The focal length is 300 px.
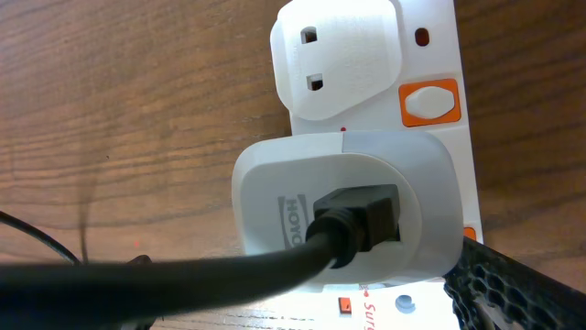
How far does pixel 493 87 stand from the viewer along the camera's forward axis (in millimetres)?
118

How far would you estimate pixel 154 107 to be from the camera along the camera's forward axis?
17.3cm

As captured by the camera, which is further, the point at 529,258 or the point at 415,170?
the point at 529,258

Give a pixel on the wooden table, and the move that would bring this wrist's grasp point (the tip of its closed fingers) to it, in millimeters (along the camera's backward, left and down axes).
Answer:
[120,109], offset (-86, 104, -68)

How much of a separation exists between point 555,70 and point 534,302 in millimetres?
95

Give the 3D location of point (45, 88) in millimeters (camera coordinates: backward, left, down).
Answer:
(-202, 168, -51)

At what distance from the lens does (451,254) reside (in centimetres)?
8.1

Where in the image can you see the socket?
[465,174]

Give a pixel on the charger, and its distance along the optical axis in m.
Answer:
[229,274], 0.032 m

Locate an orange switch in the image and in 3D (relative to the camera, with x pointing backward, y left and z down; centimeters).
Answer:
(430,104), at (-10.5, -5.0, -2.1)

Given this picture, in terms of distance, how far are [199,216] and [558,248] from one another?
0.164 metres

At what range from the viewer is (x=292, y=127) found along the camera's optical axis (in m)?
0.118

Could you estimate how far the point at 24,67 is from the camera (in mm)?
207

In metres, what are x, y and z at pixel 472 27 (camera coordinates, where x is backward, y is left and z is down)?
(-0.119, -0.074, -0.055)

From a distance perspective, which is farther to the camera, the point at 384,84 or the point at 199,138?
the point at 199,138

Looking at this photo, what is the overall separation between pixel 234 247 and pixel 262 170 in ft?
0.282

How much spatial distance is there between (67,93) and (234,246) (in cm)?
15.3

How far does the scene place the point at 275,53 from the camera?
11.4cm

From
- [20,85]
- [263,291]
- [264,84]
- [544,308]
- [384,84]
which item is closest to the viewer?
[263,291]

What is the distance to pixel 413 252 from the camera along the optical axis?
3.08 inches

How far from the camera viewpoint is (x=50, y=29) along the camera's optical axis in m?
0.197
